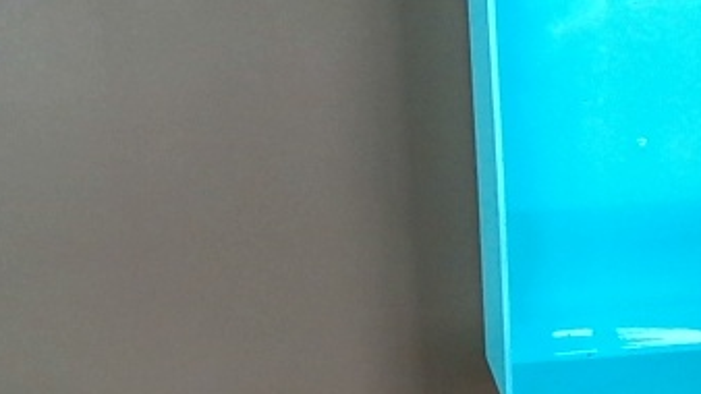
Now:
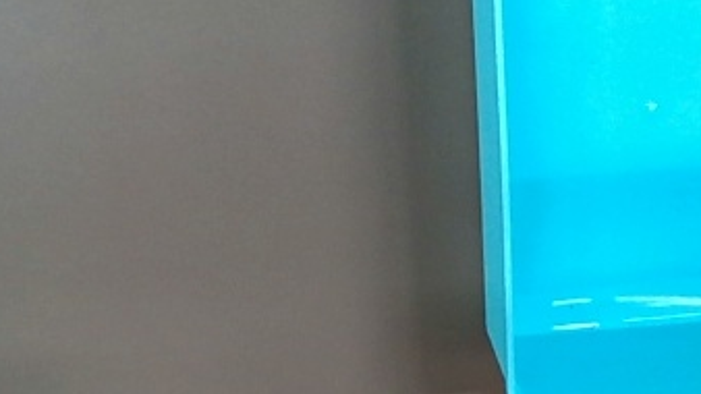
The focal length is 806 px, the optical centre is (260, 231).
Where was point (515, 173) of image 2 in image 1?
[512, 205]
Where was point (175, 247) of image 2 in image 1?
[185, 276]
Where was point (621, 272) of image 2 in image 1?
[616, 302]
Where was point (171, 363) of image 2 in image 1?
[179, 389]
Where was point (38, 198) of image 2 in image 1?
[53, 227]
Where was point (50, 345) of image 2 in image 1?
[62, 370]
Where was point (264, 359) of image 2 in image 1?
[270, 386]
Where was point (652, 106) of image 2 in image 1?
[643, 142]
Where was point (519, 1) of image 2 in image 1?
[515, 42]
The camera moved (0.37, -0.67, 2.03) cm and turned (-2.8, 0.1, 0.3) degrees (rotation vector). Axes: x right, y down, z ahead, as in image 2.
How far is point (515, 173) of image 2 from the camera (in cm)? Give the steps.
Match in image 1: (512, 205)
Lens distortion: small
Without the rotation = (512, 205) rotated by (2.8, -0.1, -0.3) degrees = (511, 164)
Shift in y = 164 - 173 = -9 px, too small to triangulate
Depth by eye ≈ 52.9 cm
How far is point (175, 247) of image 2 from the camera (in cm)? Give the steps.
Match in image 1: (185, 276)
Lens distortion: small
Without the rotation = (185, 276) rotated by (2.8, -0.1, -0.3) degrees = (184, 237)
Shift in y = 237 - 247 = -10 px
Pixels from centre = 237 - 231 = 6 px
Depth = (focal length * move down - pixels from centre * move ahead) / shift = (806 * (-0.67) - 6 * 2.03) / (-10) = (-540.02 - 12.18) / (-10) = -552.2 / (-10) = 55.2 cm
